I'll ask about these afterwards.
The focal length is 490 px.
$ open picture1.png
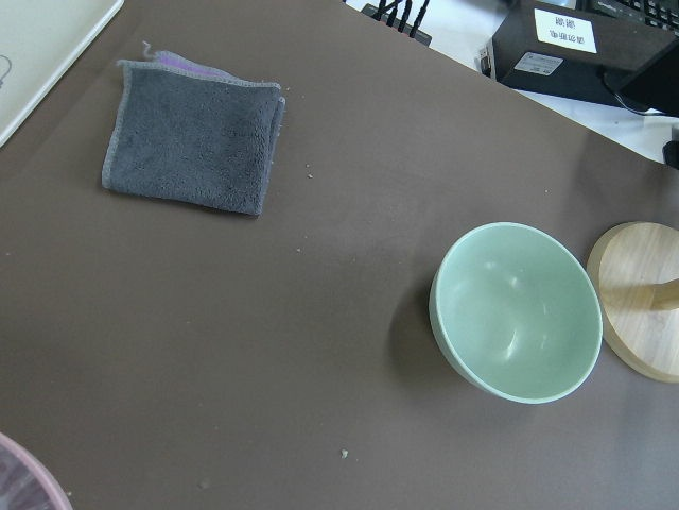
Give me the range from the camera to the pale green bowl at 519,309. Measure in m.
~0.405 meters
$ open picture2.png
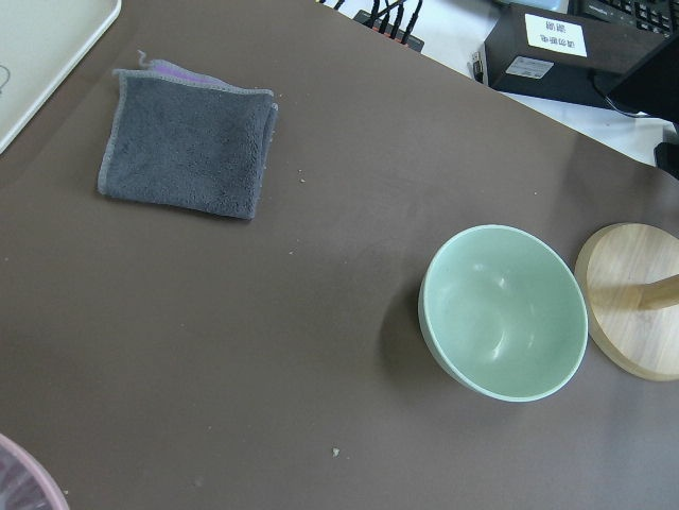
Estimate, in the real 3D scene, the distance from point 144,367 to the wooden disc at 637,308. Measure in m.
~0.423 meters
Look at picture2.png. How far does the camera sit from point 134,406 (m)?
~0.343 meters
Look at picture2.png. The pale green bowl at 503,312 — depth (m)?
~0.413 meters
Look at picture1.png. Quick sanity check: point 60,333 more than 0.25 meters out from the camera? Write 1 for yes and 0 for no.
1
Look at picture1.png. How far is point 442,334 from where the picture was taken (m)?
~0.337 meters
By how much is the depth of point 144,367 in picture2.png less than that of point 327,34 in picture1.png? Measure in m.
0.119 meters
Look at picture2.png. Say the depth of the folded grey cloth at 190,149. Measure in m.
~0.405 meters
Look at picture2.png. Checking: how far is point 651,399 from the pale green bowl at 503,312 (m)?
~0.161 meters
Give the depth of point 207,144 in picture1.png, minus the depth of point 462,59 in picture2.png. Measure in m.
-0.249 meters
